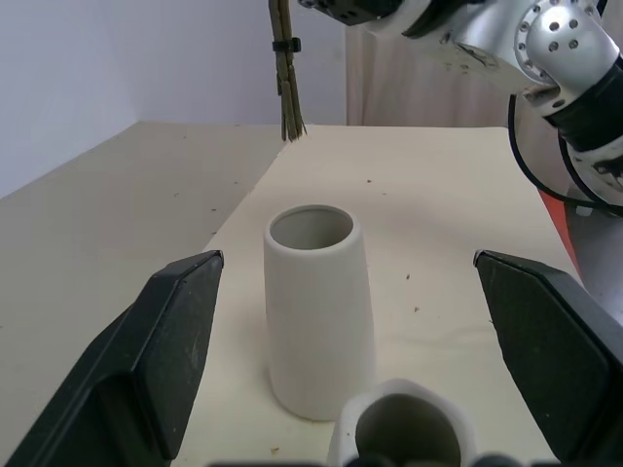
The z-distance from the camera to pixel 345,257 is 211 mm.
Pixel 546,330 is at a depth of 74 mm.
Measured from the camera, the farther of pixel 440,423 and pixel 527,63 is pixel 527,63.
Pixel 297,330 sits 228 mm from the camera.
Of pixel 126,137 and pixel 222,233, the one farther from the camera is pixel 126,137.
